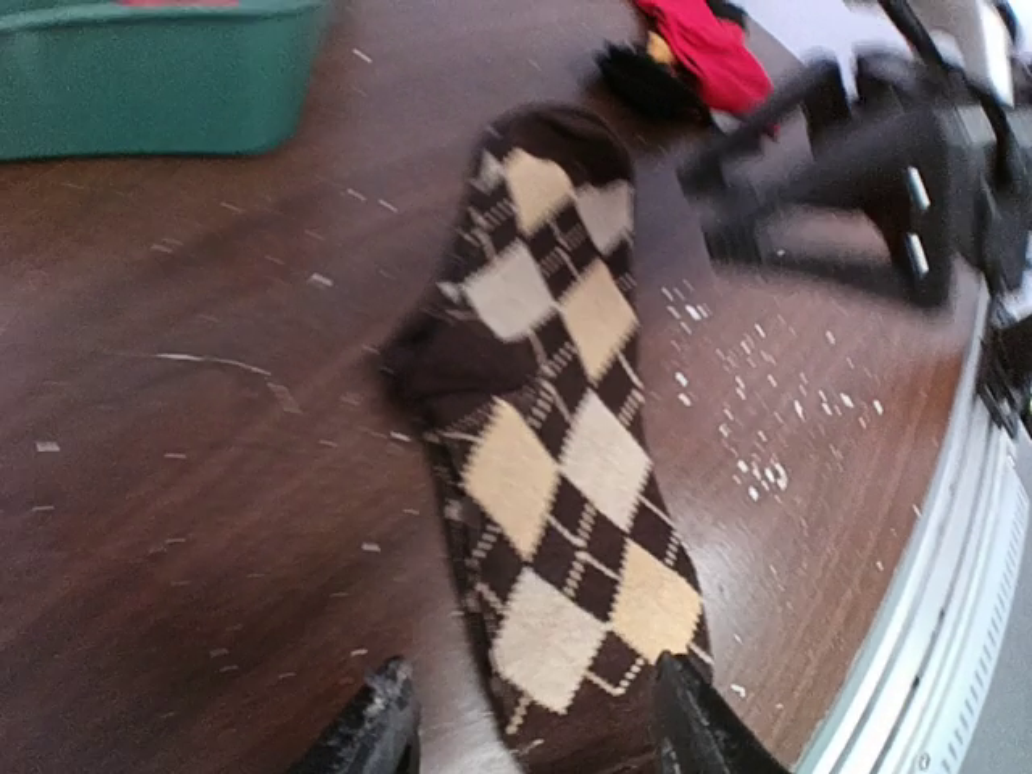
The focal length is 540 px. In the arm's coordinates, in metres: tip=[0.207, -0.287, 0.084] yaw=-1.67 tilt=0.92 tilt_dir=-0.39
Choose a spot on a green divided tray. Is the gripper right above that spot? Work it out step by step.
Green divided tray: at (155, 95)
Going straight down, the gripper lands at: (452, 660)
Offset right in the image ≈ -0.147 m
Offset up in the image ≈ 0.183 m
Image right, in the arm's axes = (cos(yaw), sin(yaw)) = (cos(-1.67), sin(-1.67)) = (-0.099, -0.995)
Image up, in the arm's axes = (-sin(yaw), cos(yaw)) = (0.995, -0.099)
Move = offset right × image right + offset up × image up = -0.147 × (-0.099, -0.995) + 0.183 × (0.995, -0.099) = (0.197, 0.128) m
Goal = tip + move = (0.207, -0.287) + (0.197, 0.128) = (0.404, -0.159) m
Distance to move = √(0.197² + 0.128²) = 0.235 m
Lined up (within 0.02 m)? 0.235 ≥ 0.02, so no
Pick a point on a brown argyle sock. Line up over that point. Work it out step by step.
Brown argyle sock: at (513, 363)
Going straight down, the gripper lands at: (452, 660)
Offset right in the image ≈ 0.015 m
Offset up in the image ≈ 0.103 m
Image right, in the arm's axes = (cos(yaw), sin(yaw)) = (cos(-1.67), sin(-1.67)) = (-0.099, -0.995)
Image up, in the arm's axes = (-sin(yaw), cos(yaw)) = (0.995, -0.099)
Move = offset right × image right + offset up × image up = 0.015 × (-0.099, -0.995) + 0.103 × (0.995, -0.099) = (0.101, -0.025) m
Goal = tip + move = (0.207, -0.287) + (0.101, -0.025) = (0.308, -0.312) m
Distance to move = √(0.101² + (-0.025)²) = 0.104 m
Lined up before moving (within 0.02 m)? 0.104 ≥ 0.02, so no
